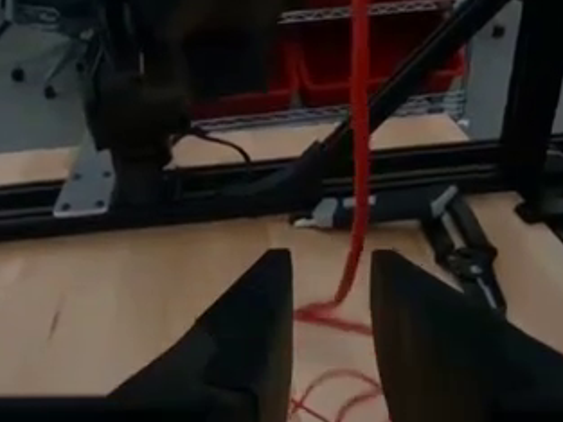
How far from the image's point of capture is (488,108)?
7.997 ft

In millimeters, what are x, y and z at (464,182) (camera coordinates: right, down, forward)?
(179, -28, 567)

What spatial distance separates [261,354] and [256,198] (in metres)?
0.479

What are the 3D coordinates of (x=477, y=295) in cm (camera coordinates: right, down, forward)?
(14.8, 6.3, 44.3)

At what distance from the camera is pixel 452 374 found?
0.229 ft

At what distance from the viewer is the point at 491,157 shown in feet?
1.959

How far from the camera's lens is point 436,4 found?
183.1cm

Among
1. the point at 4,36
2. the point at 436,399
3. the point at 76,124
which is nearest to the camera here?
the point at 436,399

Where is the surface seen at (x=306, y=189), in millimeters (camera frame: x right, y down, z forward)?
(23, -21, 544)

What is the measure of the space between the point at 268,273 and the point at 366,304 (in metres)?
0.370

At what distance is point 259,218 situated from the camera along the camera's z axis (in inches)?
21.75

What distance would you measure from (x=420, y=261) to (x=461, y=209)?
0.071 m

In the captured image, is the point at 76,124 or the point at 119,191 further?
the point at 76,124

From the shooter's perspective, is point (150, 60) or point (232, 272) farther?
point (232, 272)

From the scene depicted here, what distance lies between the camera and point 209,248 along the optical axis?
1.691ft

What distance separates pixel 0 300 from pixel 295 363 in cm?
24.7

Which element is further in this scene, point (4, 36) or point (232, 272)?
point (4, 36)

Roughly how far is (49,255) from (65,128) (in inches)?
85.90

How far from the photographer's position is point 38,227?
1.752ft

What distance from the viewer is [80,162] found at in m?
0.607

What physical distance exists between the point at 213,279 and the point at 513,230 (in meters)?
0.269

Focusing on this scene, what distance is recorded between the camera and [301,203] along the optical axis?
1.795ft

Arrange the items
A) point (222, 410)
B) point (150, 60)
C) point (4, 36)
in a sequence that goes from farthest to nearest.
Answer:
1. point (4, 36)
2. point (150, 60)
3. point (222, 410)
